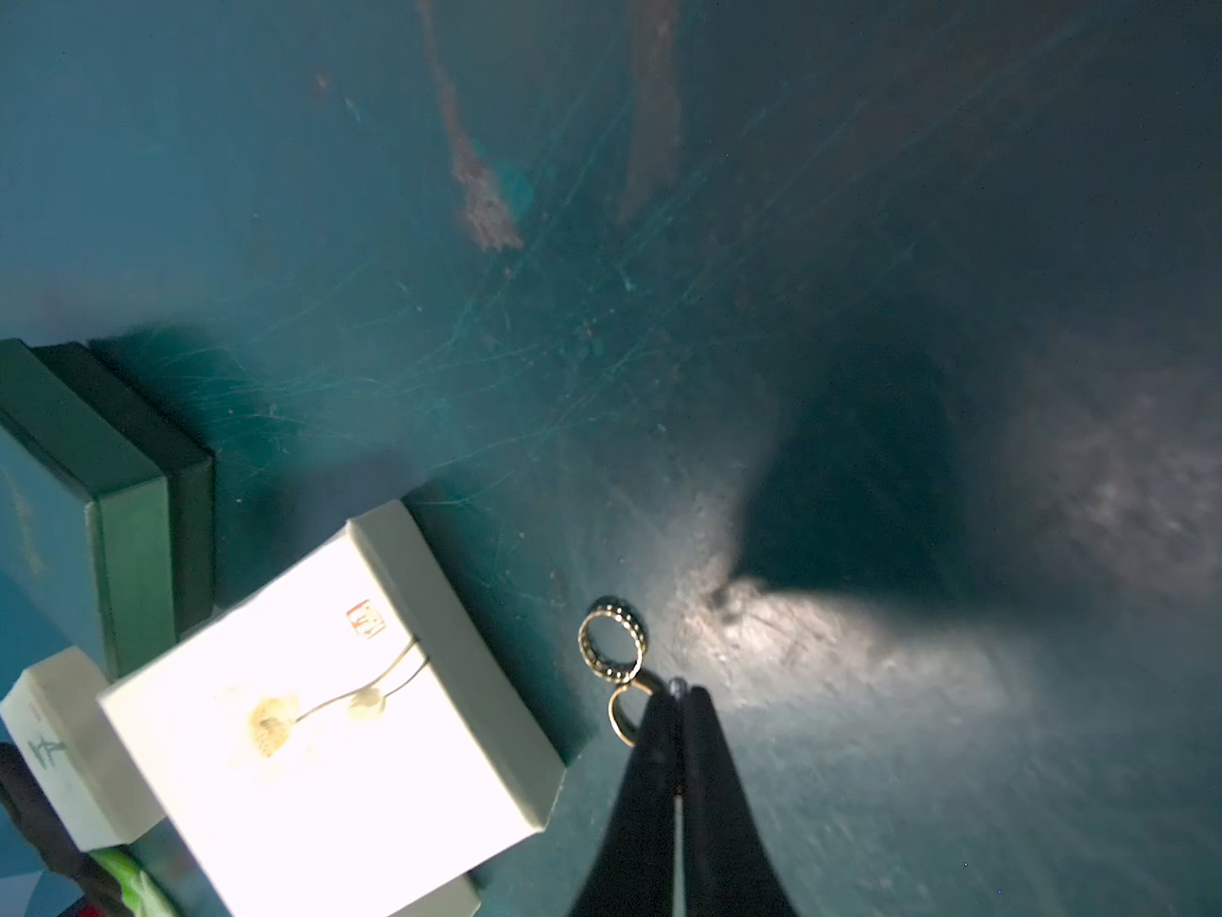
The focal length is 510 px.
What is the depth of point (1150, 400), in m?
0.073
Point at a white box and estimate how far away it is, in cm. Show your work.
Position in the image: (334, 810)
Opposite edges: (183, 838), (487, 650)
Size in the image = sqrt((487 - 183)^2 + (838 - 650)^2) = 357 px
Real size ≈ 9.2 cm
Distance from the camera = focal length * real size / size in the image = 510 * 9.2 / 357 = 13.1 cm
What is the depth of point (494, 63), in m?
0.098
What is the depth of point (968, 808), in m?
0.102
